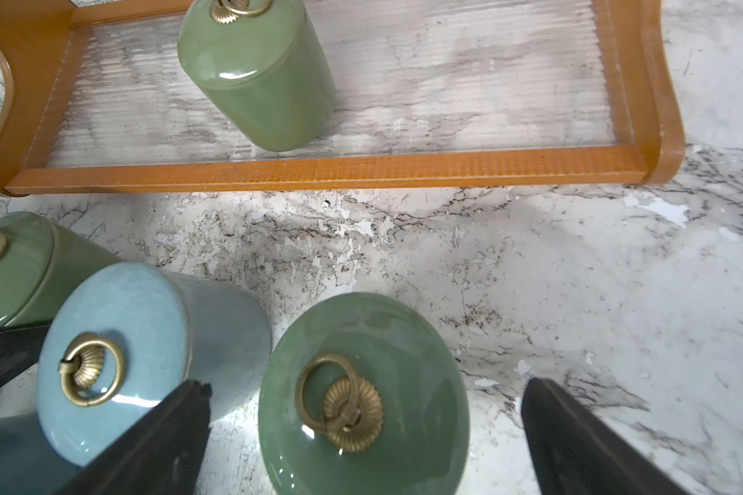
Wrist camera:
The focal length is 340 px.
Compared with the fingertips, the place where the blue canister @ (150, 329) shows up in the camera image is higher.
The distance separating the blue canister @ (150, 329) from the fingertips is 97 mm.
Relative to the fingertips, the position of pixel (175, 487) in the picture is lower.
